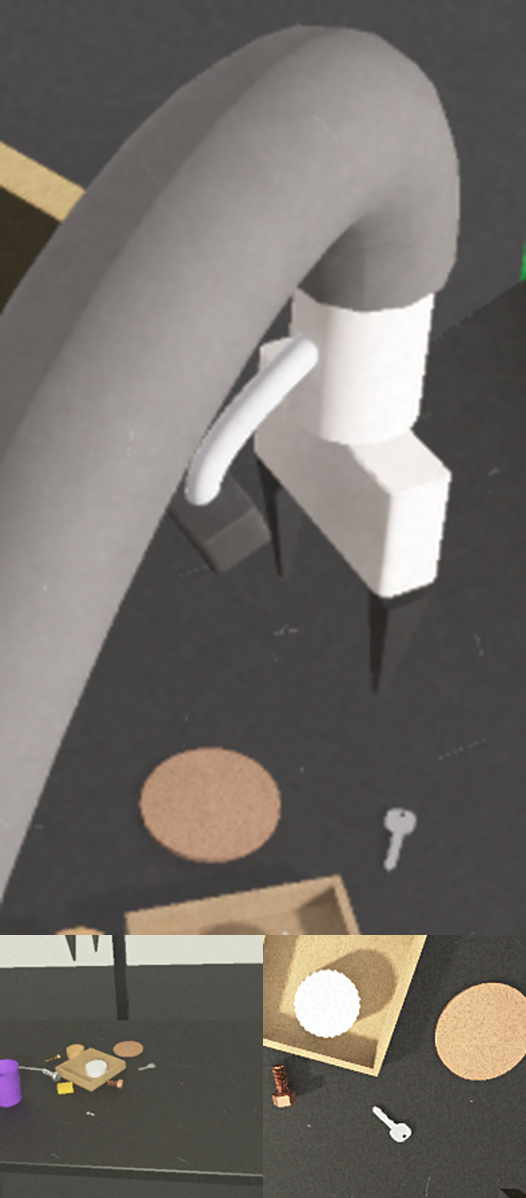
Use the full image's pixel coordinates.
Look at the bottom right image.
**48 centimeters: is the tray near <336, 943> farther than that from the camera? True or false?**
false

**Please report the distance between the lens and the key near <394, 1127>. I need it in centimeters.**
Looks like 43.4 centimeters.

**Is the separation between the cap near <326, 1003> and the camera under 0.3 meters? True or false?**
false

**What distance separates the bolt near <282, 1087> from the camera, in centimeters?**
Estimated at 39.2 centimeters.

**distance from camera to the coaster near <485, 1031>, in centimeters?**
42.0 centimeters or so.

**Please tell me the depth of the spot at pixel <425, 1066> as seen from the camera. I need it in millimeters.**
425 millimeters from the camera.

